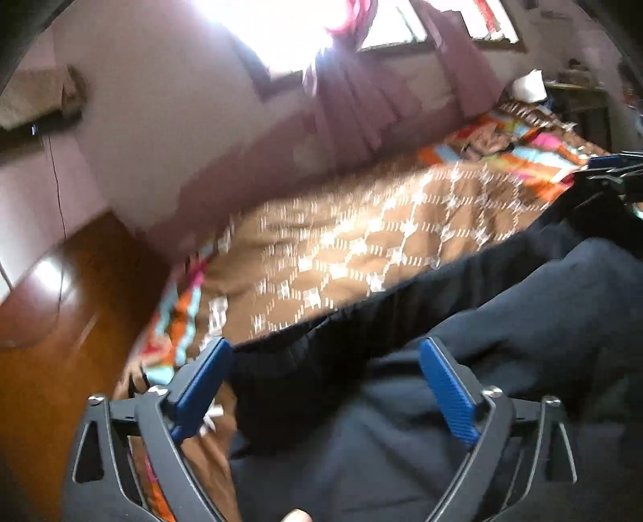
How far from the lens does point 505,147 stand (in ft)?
2.23

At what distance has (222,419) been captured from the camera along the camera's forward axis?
301 millimetres

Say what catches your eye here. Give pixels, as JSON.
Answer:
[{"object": "large dark navy garment", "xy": [462, 329]}]

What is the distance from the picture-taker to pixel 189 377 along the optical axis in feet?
0.27

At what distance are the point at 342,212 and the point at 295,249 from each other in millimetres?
185

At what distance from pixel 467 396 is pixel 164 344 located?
682 millimetres

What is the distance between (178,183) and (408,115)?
106.5 centimetres

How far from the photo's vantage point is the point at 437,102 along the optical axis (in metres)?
0.89

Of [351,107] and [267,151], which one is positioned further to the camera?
[267,151]

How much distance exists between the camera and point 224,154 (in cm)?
91.0

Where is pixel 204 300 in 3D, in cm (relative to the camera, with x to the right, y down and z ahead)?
(-31.7, 8.1, 60.7)

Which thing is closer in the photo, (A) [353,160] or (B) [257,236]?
(B) [257,236]

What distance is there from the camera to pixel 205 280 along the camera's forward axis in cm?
67.2

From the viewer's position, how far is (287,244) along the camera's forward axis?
25.11 inches

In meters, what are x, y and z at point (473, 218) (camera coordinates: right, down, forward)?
(0.275, -0.095, 0.382)

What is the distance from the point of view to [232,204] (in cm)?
103.0

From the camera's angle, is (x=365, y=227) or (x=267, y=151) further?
(x=267, y=151)

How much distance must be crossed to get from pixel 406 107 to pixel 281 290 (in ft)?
3.15
